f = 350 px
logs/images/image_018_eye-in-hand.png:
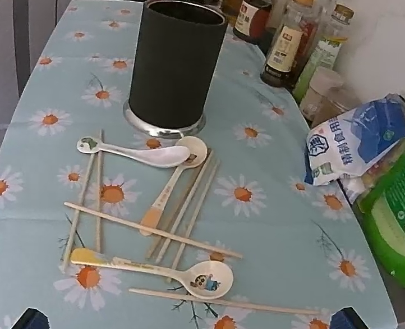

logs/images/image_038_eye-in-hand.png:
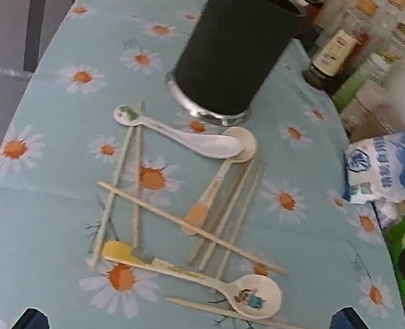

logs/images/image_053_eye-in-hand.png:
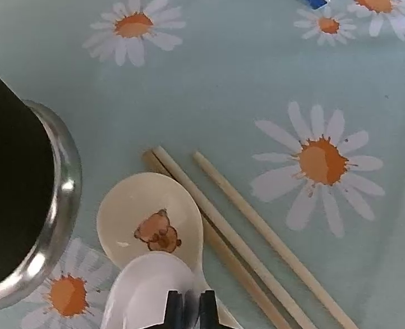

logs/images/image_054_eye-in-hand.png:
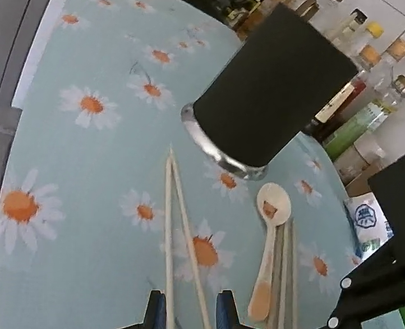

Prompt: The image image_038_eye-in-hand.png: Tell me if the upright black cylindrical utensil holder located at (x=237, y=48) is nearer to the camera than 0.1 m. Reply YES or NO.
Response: NO

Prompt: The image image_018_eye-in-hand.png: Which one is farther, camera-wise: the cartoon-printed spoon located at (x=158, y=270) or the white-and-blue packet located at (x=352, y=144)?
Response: white-and-blue packet

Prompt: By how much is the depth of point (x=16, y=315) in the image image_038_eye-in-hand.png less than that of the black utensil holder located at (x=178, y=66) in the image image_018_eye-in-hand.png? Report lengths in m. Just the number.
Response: 0.203

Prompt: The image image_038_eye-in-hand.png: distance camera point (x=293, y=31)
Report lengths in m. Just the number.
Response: 0.349

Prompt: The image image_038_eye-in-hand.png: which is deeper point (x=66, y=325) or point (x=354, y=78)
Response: point (x=354, y=78)

